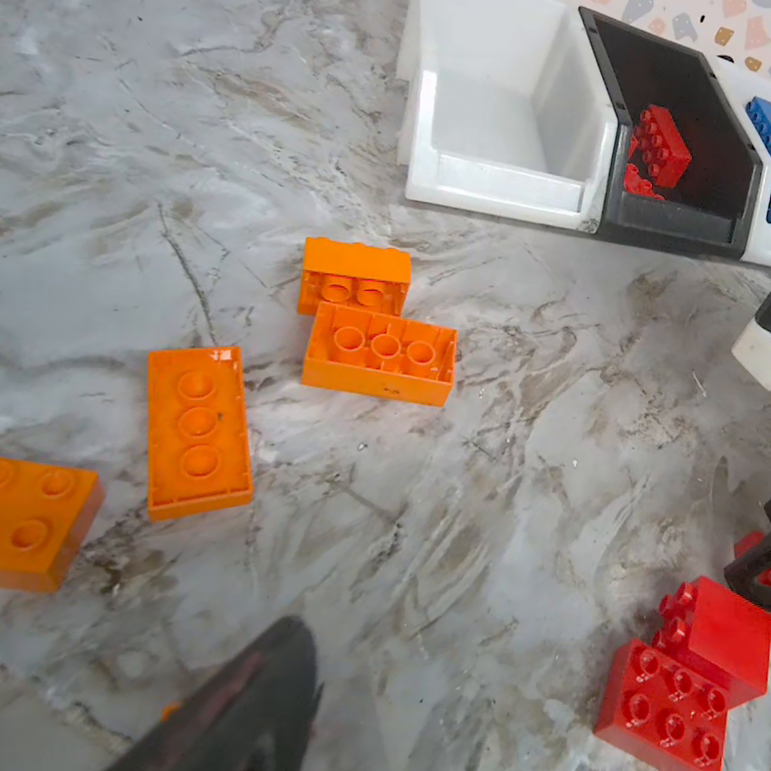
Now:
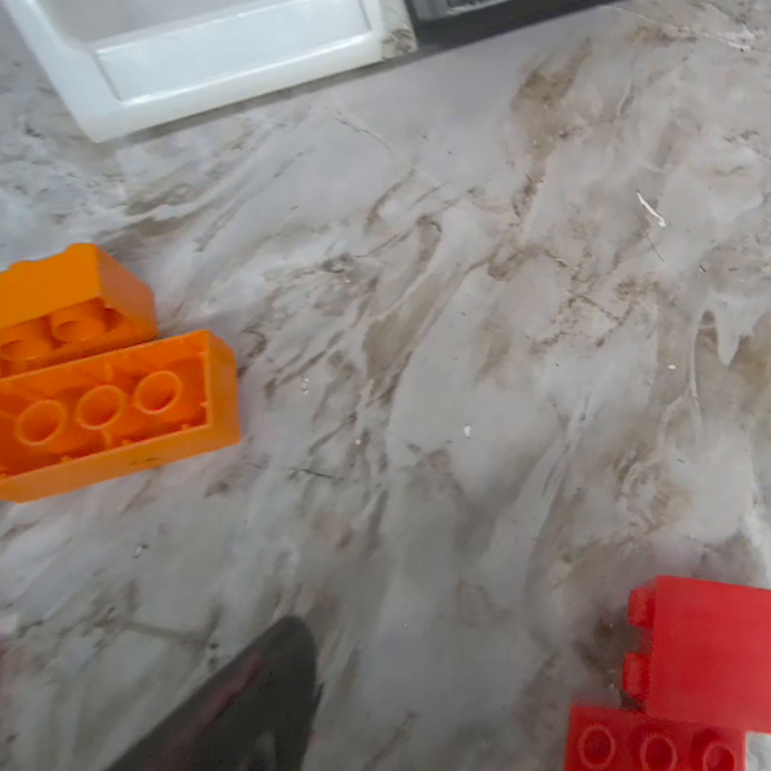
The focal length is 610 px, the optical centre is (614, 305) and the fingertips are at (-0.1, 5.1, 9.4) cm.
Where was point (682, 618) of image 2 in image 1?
[713, 603]
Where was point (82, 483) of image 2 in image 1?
[342, 388]
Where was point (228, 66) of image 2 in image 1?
[496, 194]
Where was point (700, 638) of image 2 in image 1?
[721, 619]
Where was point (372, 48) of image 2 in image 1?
[574, 221]
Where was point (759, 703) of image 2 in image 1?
[746, 674]
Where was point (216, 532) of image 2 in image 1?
[412, 456]
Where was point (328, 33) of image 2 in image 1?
[555, 202]
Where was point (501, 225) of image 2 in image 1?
[611, 352]
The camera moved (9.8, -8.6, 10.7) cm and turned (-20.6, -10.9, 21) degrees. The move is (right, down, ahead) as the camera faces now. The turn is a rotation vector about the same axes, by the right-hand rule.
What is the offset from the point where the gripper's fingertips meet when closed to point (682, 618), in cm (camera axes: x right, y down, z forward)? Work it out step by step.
Match in image 1: (713, 603)
Lens distortion: small
With the camera's turn undone = (713, 603) rotated by (20.6, 10.9, -21) degrees = (882, 304)
Disparity in y = 304 - 618 = -314 px
Pixels from centre = 304 - 305 = -1 px
Depth = (focal length · move down - pixels from centre · move ahead) / disparity = (610 · (-8.6) - (-1) · 10.7) / (-314) = (-5246 - (-10.7)) / (-314) = -5235.3 / (-314) = 16.7 cm
Right of the camera ≈ 1.9 cm
Down from the camera ≈ 8.0 cm
Offset = (right, down, depth) - fingertips = (1.9, 8.0, 16.7) - (-0.1, 5.1, 9.4) = (2.0, 2.9, 7.3) cm
If I closed now, would that point be between the fingertips? no
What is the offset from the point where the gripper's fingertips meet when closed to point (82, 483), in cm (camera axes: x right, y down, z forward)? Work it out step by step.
Match in image 1: (342, 388)
Lens distortion: small
With the camera's turn undone = (342, 388) rotated by (20.6, 10.9, -21) degrees = (477, 238)
Disparity in x = 477 - 82 = 395 px
Pixels from centre = 477 - 614 = -137 px
Depth = (focal length · move right - pixels from centre · move ahead) / disparity = (610 · 9.8 - (-137) · 10.7) / 395 = (5978 - (-1465.9)) / 395 = 7443.9 / 395 = 18.8 cm
Right of the camera ≈ -16.4 cm
Down from the camera ≈ 5.1 cm
Offset = (right, down, depth) - fingertips = (-16.4, 5.1, 18.8) - (-0.1, 5.1, 9.4) = (-16.3, 0.0, 9.4) cm
If I closed now, would that point be between the fingertips? no
